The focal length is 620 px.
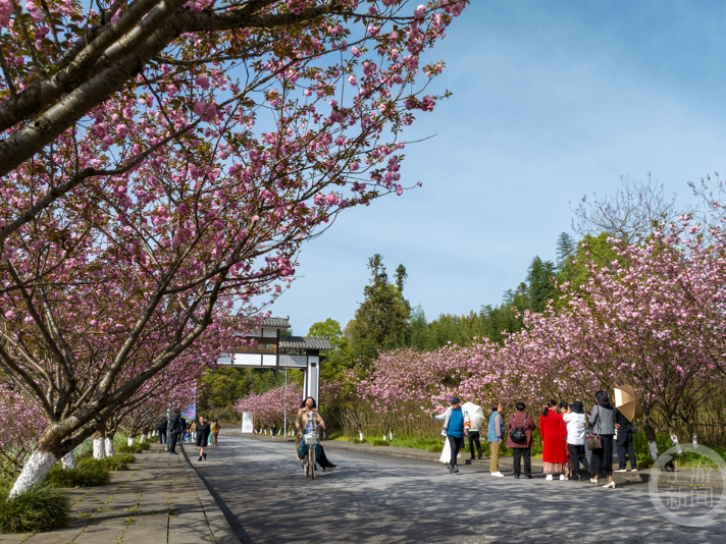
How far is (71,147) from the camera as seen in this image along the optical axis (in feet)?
27.9

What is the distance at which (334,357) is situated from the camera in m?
55.5

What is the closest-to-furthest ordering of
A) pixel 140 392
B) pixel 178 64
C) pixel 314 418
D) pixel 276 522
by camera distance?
pixel 178 64 → pixel 276 522 → pixel 314 418 → pixel 140 392

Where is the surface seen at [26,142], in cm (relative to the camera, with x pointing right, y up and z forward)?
(-188, 72, 344)

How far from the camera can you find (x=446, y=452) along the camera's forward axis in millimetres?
15892

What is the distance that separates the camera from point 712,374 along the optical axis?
1554 cm

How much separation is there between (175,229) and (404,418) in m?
29.8

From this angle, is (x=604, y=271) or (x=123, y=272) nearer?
(x=123, y=272)

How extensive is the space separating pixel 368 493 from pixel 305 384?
3870cm

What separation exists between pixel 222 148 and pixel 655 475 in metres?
10.7

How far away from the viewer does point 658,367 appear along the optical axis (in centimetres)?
1626

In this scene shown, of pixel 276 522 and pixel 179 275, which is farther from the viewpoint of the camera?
pixel 179 275

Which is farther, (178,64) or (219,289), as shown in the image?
(219,289)

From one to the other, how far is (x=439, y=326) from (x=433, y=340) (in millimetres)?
10760

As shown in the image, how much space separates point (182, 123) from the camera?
8.43m

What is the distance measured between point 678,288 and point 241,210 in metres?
11.4

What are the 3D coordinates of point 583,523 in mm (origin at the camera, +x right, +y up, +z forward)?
(2758, -3140, 7665)

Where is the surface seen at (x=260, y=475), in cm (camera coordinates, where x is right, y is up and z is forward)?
(-269, -533, 1614)

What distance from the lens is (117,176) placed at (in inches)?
350

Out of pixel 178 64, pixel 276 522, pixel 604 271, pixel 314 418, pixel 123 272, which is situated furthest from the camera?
pixel 604 271

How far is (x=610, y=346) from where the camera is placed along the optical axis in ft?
55.5

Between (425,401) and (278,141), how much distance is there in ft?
94.7

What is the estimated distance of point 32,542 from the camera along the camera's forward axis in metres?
6.45
